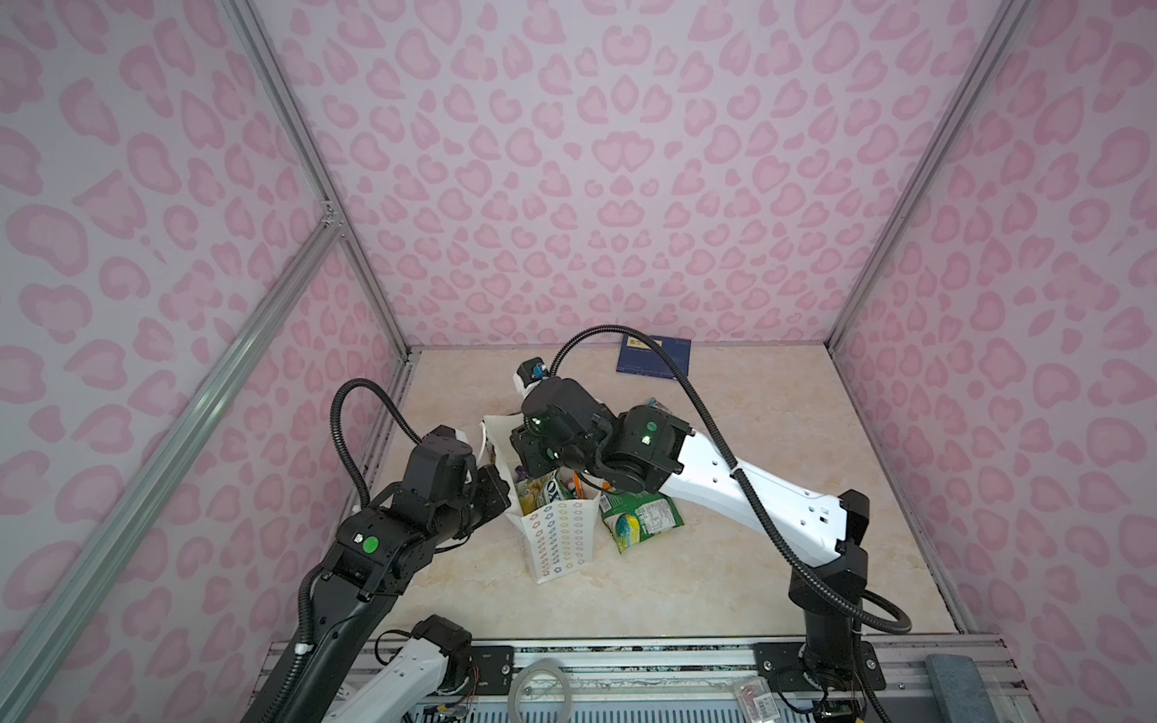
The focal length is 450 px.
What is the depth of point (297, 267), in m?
0.813
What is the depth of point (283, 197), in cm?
81.1
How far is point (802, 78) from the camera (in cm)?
80.0
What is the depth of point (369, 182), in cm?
91.6
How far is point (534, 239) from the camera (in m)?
1.025
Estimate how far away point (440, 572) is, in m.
0.854
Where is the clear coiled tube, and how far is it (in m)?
(552, 667), 0.708 m
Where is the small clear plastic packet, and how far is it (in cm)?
(755, 699), 69.9 cm
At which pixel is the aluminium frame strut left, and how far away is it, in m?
(325, 226), 0.902 m
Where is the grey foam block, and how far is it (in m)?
(960, 693), 0.700 m
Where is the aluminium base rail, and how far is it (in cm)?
(680, 680), 74.3 cm
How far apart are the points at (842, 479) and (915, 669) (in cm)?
34.9
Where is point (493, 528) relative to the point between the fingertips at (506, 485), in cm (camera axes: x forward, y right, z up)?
-6.8, -0.5, -4.4
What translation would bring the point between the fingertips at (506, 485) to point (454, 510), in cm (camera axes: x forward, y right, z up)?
-16.5, -3.0, 0.7
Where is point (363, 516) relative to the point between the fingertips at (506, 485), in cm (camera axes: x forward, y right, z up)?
-24.3, -9.8, 2.4
